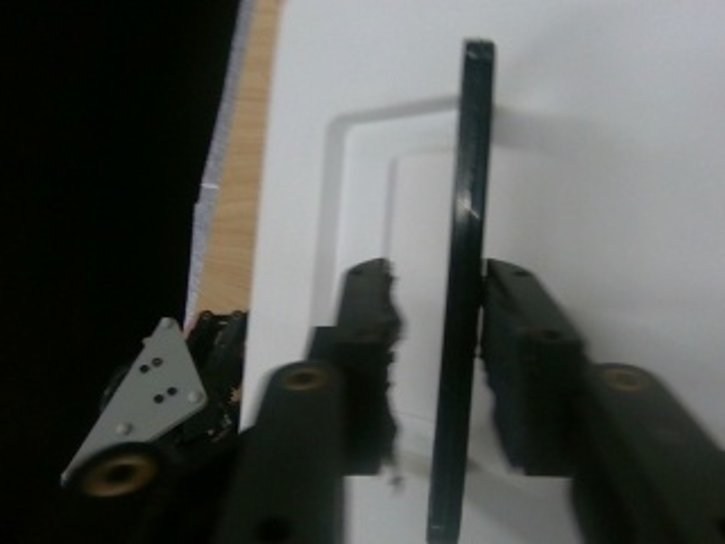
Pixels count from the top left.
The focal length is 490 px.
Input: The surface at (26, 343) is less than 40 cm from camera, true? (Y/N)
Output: N.
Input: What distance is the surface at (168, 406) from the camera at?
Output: About 25.4 cm from the camera.
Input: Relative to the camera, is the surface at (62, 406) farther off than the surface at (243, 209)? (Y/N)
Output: Y.
